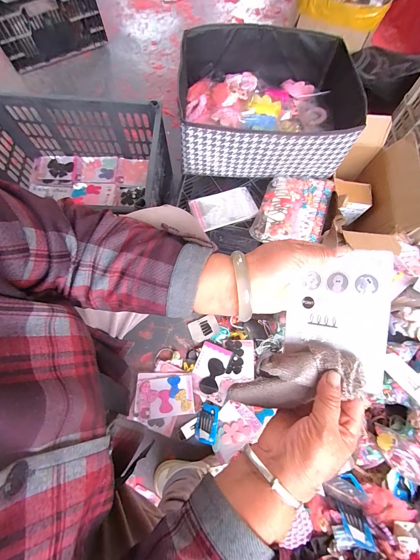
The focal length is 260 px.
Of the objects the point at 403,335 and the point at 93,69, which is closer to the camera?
the point at 403,335

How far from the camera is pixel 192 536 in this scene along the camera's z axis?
22.9cm

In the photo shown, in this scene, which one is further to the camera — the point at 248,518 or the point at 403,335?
the point at 403,335

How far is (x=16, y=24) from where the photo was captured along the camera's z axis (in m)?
0.993

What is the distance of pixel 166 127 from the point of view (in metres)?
1.022

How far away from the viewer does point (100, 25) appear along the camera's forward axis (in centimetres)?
109.2

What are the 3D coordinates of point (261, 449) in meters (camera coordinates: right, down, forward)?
(0.050, 0.165, 0.259)

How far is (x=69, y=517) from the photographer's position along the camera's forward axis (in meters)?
0.194

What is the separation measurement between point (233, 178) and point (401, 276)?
0.589 m

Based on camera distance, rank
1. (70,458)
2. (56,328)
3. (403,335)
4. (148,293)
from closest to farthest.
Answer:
(70,458) < (56,328) < (148,293) < (403,335)

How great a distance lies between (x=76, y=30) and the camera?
107.4 cm

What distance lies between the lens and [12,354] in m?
0.196

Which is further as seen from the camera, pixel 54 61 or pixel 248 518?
pixel 54 61

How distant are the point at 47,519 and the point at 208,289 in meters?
0.205

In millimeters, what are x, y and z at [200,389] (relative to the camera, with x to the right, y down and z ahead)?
(-24, 293, 717)

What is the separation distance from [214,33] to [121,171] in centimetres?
45.7

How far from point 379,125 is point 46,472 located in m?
0.979

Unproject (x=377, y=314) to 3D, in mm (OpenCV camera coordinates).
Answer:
(163, 33, 254)

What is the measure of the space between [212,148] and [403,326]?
0.696 meters

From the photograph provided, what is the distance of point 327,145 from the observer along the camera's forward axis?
0.575 m

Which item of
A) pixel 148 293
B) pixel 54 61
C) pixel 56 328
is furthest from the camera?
pixel 54 61

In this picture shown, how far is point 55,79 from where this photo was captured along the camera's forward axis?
115.0cm

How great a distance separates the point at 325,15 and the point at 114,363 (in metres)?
1.250
